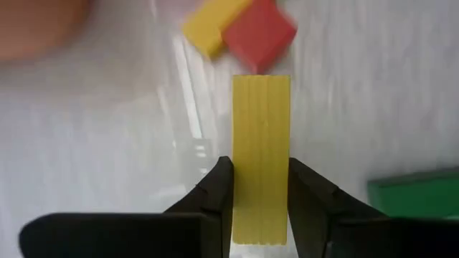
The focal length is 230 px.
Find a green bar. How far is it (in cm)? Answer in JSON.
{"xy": [415, 193], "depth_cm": 13.1}
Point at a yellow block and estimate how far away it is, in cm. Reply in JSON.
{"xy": [211, 26], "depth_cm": 13.5}
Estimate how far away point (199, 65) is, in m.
0.153
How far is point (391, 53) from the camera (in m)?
0.144
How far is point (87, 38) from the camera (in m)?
0.159
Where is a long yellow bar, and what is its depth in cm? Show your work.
Pixel: (261, 129)
Edge pixels: (260, 244), (261, 75)
Apparent size = √((261 - 260)² + (244 - 75)²) = 169 px
Physical size ≈ 6.8 cm
Distance from the camera = focal length × physical size / apparent size = 230 × 6.8 / 169 = 9.3 cm
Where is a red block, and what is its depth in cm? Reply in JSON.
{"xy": [259, 32], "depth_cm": 12.0}
